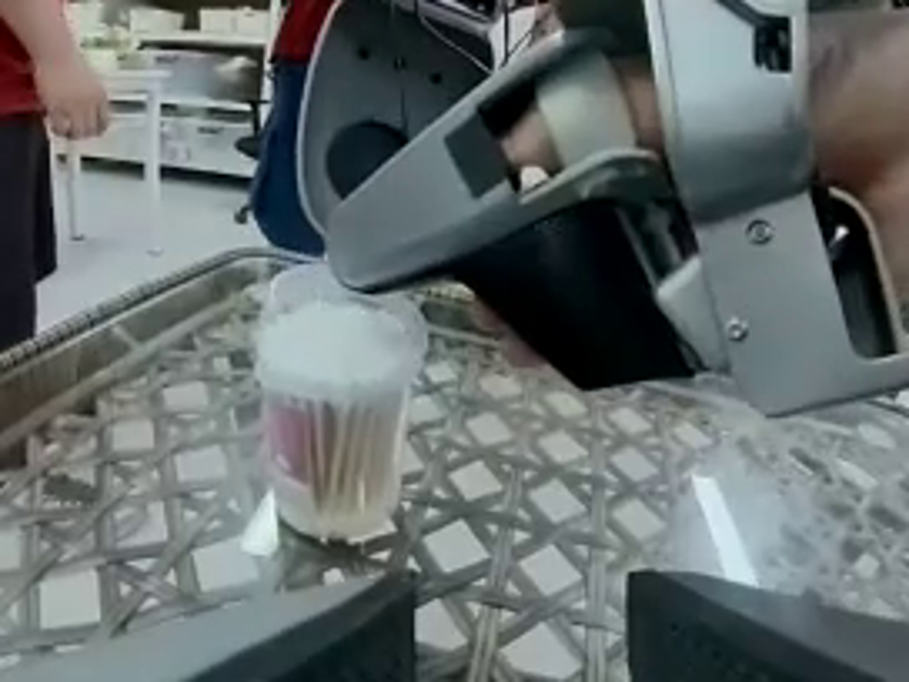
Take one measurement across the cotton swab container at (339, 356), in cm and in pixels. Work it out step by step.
Actual span ≈ 5.3 cm
Edges: (261, 390), (405, 418)
Span in the image = √((405 − 261)² + (418 − 390)²) = 147 px
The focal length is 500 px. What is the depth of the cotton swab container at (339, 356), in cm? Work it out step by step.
Distance = focal length × actual span / span in the image = 500 × 5.3 / 147 = 18.0 cm
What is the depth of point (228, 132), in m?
2.85
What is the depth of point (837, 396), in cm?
12.2
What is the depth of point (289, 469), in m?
0.18
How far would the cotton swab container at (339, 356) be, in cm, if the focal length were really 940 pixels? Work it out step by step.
Distance = focal length × actual span / span in the image = 940 × 5.3 / 147 = 33.9 cm
